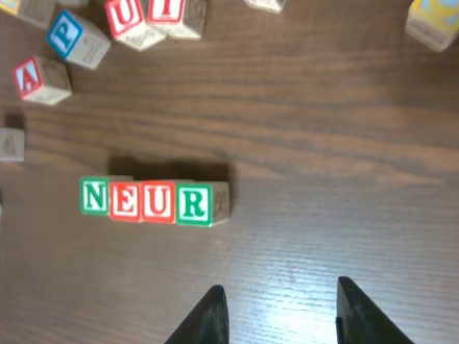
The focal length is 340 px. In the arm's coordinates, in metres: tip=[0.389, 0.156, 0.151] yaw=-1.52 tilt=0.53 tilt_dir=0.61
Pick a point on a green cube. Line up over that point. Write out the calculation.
Green cube: pixel (203, 197)
Where the gripper would land: (336, 238)
Error right in the image ≈ -0.089 m
Error up in the image ≈ 0.029 m
Image right, in the arm's axes = (cos(yaw), sin(yaw)) = (cos(-1.52), sin(-1.52)) = (0.051, -0.999)
Image up, in the arm's axes = (-sin(yaw), cos(yaw)) = (0.999, 0.051)
Move = error right × image right + error up × image up = -0.089 × (0.051, -0.999) + 0.029 × (0.999, 0.051) = (0.024, 0.090) m
Target = tip + move = (0.389, 0.156) + (0.024, 0.090) = (0.413, 0.246) m
Distance to move = √(0.024² + 0.090²) = 0.093 m
Lined up before the move (within 0.02 m)? 0.093 ≥ 0.02, so no
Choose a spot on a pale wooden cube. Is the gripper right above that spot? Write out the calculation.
Pale wooden cube: pixel (41, 74)
Where the gripper would land: (336, 238)
Error right in the image ≈ -0.244 m
Error up in the image ≈ 0.131 m
Image right, in the arm's axes = (cos(yaw), sin(yaw)) = (cos(-1.52), sin(-1.52)) = (0.051, -0.999)
Image up, in the arm's axes = (-sin(yaw), cos(yaw)) = (0.999, 0.051)
Move = error right × image right + error up × image up = -0.244 × (0.051, -0.999) + 0.131 × (0.999, 0.051) = (0.118, 0.250) m
Target = tip + move = (0.389, 0.156) + (0.118, 0.250) = (0.507, 0.406) m
Distance to move = √(0.118² + 0.250²) = 0.276 m
Lined up (within 0.02 m)? 0.276 ≥ 0.02, so no
